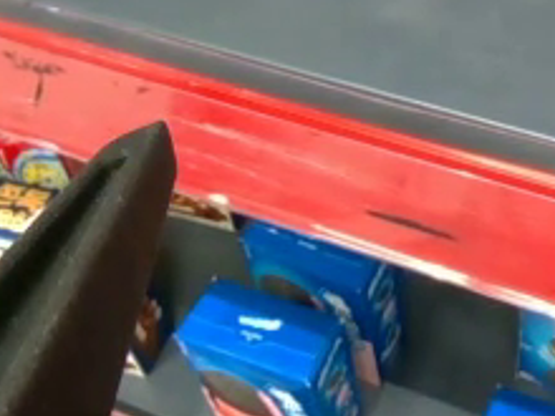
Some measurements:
At what distance from the camera does the spot at pixel (319, 271) appear?
Around 519 millimetres.
At what distance from the camera does the spot at pixel (119, 223) appear?
Around 102 millimetres.
At what distance from the camera does the spot at pixel (462, 306) appear?
Around 608 millimetres.
At what distance from the camera does the spot at pixel (31, 296) appear?
Around 92 millimetres.
